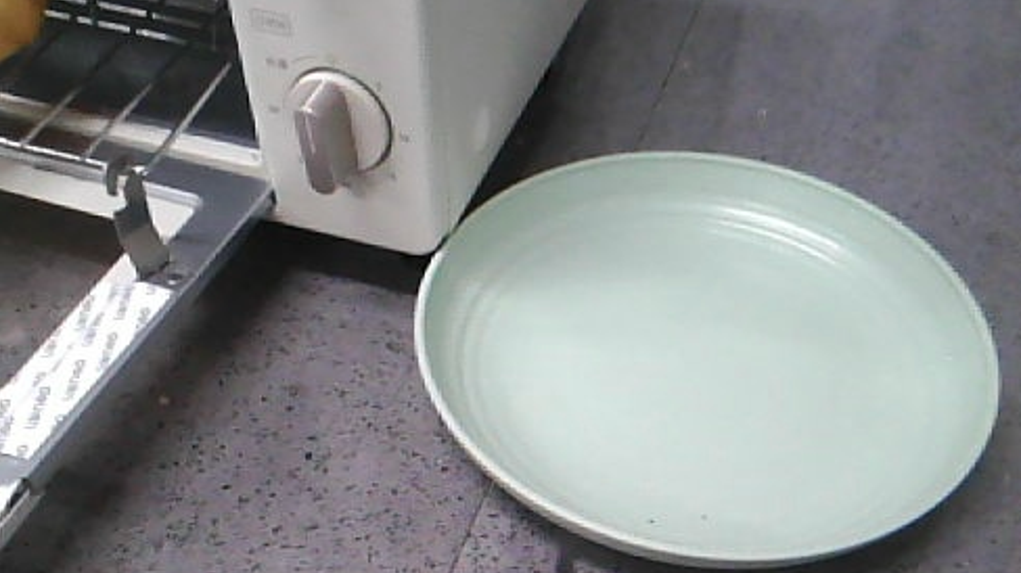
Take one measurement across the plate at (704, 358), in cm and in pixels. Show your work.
True span ≈ 19.1 cm
Edges: (414, 328), (999, 392)
Span in the image = √((999 - 414)² + (392 - 328)²) = 588 px
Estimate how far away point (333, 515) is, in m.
0.328
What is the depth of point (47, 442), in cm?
29.7
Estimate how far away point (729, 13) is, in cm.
55.7
